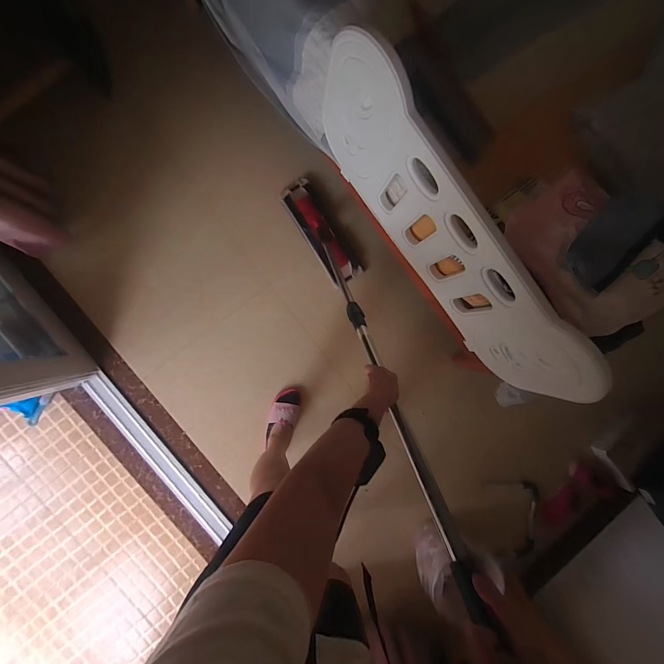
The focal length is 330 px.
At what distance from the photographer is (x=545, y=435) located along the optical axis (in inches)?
57.44

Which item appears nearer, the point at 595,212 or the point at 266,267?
the point at 595,212

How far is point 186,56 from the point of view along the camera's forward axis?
1.292 m

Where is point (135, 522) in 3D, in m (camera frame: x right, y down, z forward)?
(-0.731, 0.707, 1.237)

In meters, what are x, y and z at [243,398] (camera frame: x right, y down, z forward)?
(-0.355, 0.266, 1.330)

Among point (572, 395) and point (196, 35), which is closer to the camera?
point (572, 395)

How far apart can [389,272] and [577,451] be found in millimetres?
1156

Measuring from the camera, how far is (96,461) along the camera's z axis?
4.039 ft

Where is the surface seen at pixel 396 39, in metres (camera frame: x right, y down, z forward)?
(0.141, -0.642, 0.728)

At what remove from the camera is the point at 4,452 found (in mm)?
1189

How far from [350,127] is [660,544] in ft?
6.289

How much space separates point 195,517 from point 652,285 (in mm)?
1471

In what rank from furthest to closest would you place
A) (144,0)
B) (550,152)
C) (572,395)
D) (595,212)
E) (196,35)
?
(196,35) > (144,0) > (550,152) > (572,395) > (595,212)

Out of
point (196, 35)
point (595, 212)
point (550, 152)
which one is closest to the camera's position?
point (595, 212)

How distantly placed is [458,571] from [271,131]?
4.908ft

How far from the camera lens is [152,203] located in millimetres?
1225

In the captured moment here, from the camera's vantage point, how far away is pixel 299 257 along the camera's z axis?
4.246 feet

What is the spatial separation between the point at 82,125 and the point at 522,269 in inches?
59.60

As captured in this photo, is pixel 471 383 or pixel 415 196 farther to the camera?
pixel 471 383

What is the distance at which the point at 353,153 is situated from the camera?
2.711 feet

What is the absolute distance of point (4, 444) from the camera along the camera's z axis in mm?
1187

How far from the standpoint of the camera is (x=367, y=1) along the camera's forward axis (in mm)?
734

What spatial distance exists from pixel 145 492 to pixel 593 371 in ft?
4.664
